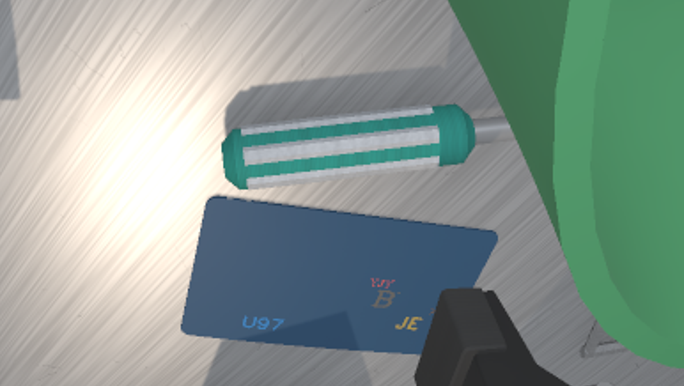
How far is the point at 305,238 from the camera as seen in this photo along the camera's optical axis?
0.183 meters

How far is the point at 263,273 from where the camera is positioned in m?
0.188

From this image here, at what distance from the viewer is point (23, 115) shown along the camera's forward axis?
147 mm

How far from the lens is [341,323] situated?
206 mm

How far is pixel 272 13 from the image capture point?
0.144 meters

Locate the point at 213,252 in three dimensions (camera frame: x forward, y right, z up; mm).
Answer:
(181, -35, -16)

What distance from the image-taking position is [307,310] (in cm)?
20.0

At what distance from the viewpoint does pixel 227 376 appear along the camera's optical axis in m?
0.215

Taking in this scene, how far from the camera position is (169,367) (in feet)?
0.684
